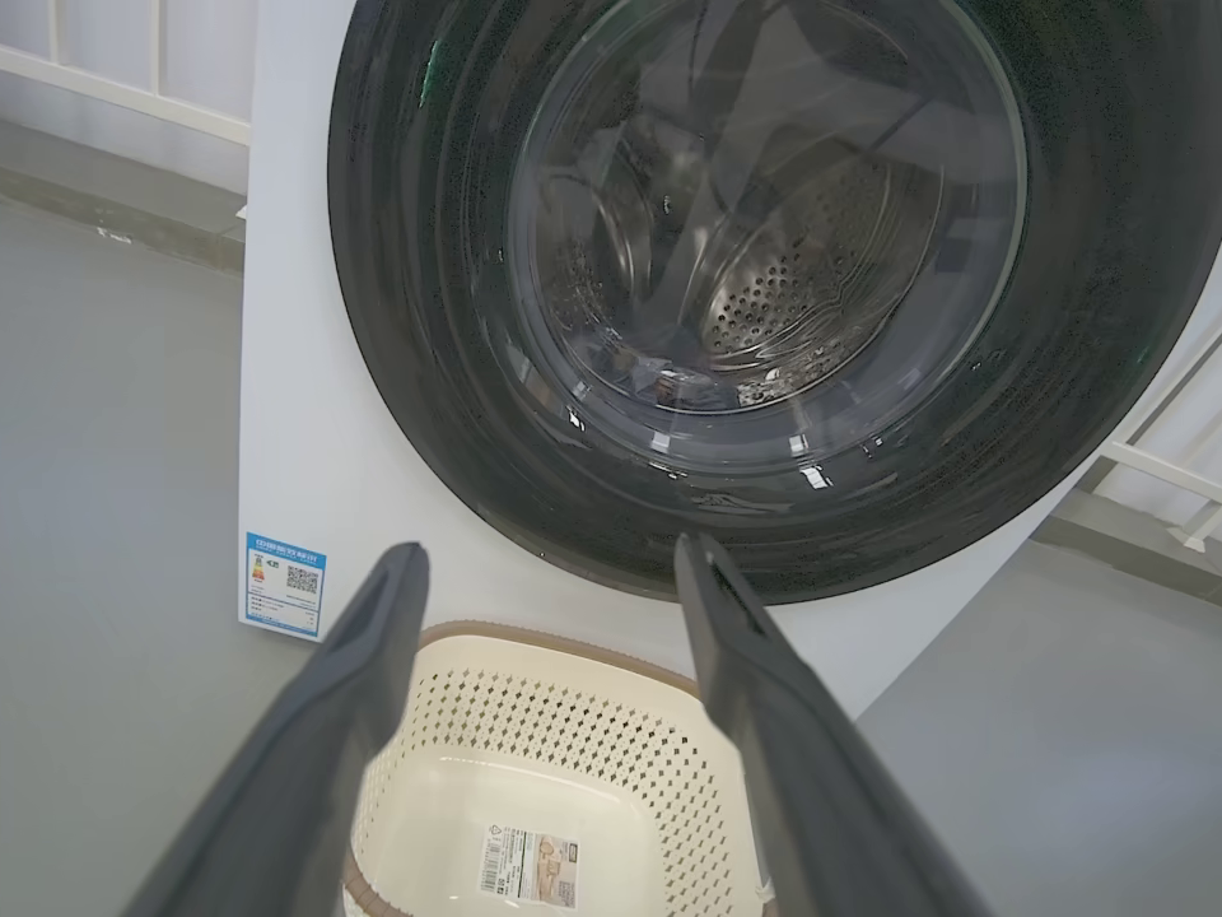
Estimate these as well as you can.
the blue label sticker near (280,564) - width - 6.6 cm
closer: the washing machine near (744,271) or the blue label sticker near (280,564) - The washing machine
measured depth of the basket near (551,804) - 52.3 cm
